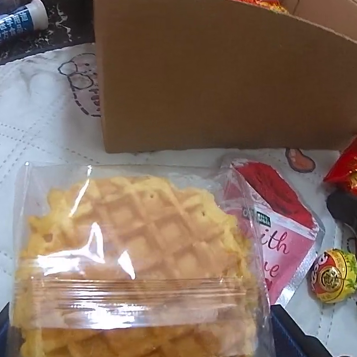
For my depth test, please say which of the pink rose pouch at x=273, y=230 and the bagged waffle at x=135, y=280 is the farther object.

pink rose pouch

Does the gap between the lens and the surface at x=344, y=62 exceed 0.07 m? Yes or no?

yes

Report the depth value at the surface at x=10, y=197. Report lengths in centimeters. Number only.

11.8

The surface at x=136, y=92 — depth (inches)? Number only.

4.3

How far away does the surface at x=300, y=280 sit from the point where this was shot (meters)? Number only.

0.121

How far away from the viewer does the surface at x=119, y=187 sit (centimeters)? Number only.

9.5

